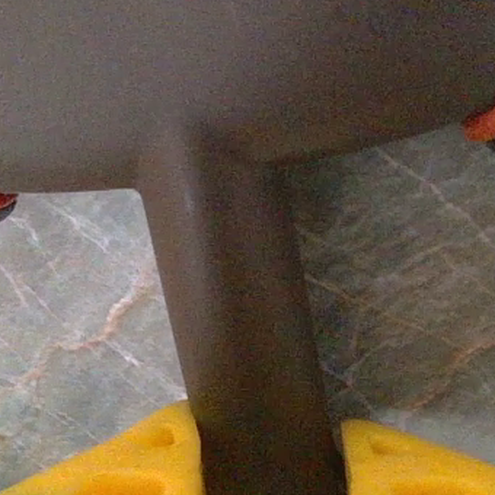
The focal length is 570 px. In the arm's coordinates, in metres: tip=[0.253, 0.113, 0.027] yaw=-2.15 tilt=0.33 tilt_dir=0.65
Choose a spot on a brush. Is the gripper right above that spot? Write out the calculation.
Brush: pixel (251, 31)
Spot straight below the gripper: (286, 443)
Error right in the picture ≈ 0.001 m
Error up in the picture ≈ 0.064 m
Picture right, in the arm's axes = (cos(yaw), sin(yaw)) = (cos(-2.15), sin(-2.15)) = (-0.547, -0.837)
Picture up, in the arm's axes = (-sin(yaw), cos(yaw)) = (0.837, -0.547)
Move = error right · picture right + error up · picture up = 0.001 · (-0.547, -0.837) + 0.064 · (0.837, -0.547) = (0.053, -0.036) m
Goal = tip + move = (0.253, 0.113) + (0.053, -0.036) = (0.306, 0.077) m
Length of the move = √(0.053² + (-0.036)²) = 0.064 m
Lined up (within 0.02 m)? 0.064 ≥ 0.02, so no
